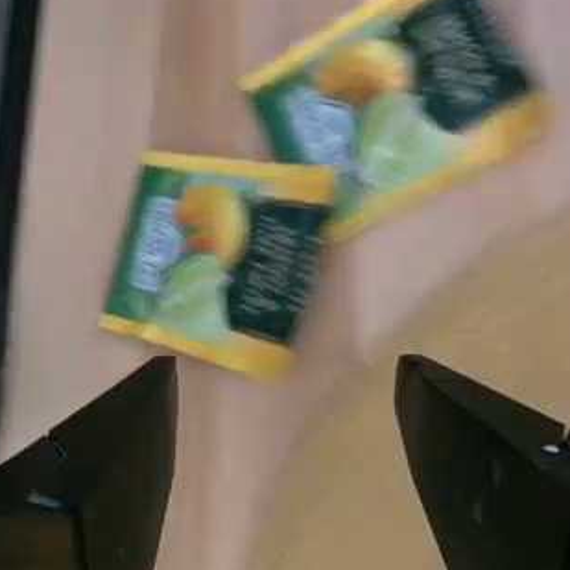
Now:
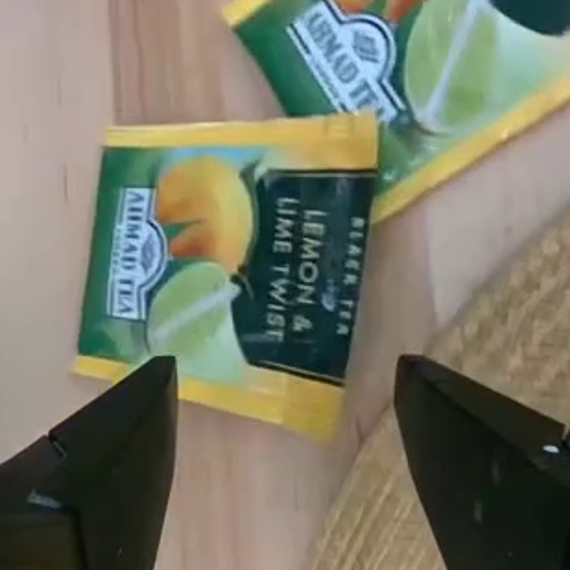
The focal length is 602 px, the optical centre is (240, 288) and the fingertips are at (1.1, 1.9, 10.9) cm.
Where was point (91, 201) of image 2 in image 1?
[129, 203]
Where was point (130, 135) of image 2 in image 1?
[163, 159]
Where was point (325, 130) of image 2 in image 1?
[300, 175]
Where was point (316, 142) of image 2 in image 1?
[291, 182]
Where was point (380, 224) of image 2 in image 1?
[332, 246]
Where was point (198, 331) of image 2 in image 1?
[196, 304]
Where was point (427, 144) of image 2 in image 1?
[365, 195]
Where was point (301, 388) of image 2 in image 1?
[263, 347]
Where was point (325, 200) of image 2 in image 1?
[293, 222]
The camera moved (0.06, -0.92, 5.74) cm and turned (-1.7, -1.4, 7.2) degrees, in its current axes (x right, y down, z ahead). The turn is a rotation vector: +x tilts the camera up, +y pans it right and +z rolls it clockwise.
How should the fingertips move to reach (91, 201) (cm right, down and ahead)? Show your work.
Match in image 1: (129, 203)
Lens distortion: small
With the camera's turn undone = (129, 203) rotated by (1.7, 1.4, -7.2) degrees = (133, 199)
Shift in x = 133 − 91 = 42 px
Pixels from centre = 133 − 240 = -107 px
Depth = (focal length × move right − pixels from centre × move ahead) ÷ shift = (602 × 0.06 − (-107) × 5.74) ÷ 42 = (36.12 − (-614.18)) ÷ 42 = 650.3 ÷ 42 = 15.5 cm
Right of the camera = (x − centre x) × depth ÷ focal length = (91 − 240) × 15.5 ÷ 602 = -3.8 cm
Down from the camera = (y − centre y) × depth ÷ focal length = (201 − 288) × 15.5 ÷ 602 = -2.2 cm
Offset = (right, down, depth) − fingertips = (-3.8, -2.2, 15.5) − (1.1, 1.9, 10.9) = (-4.9, -4.1, 4.6) cm
Would closing now pinch that exact spot? no
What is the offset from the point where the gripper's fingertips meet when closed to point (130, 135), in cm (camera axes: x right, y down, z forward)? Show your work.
Match in image 1: (163, 159)
Lens distortion: small
With the camera's turn undone = (163, 159) rotated by (1.7, 1.4, -7.2) degrees = (161, 150)
Shift in x = 161 − 130 = 31 px
Pixels from centre = 161 − 240 = -79 px
Depth = (focal length × move right − pixels from centre × move ahead) ÷ shift = (602 × 0.06 − (-79) × 5.74) ÷ 31 = (36.12 − (-453.46)) ÷ 31 = 489.58 ÷ 31 = 15.8 cm
Right of the camera = (x − centre x) × depth ÷ focal length = (130 − 240) × 15.8 ÷ 602 = -2.9 cm
Down from the camera = (y − centre y) × depth ÷ focal length = (135 − 288) × 15.8 ÷ 602 = -4.0 cm
Offset = (right, down, depth) − fingertips = (-2.9, -4.0, 15.8) − (1.1, 1.9, 10.9) = (-4.0, -5.9, 4.9) cm
Would closing now pinch that exact spot? no
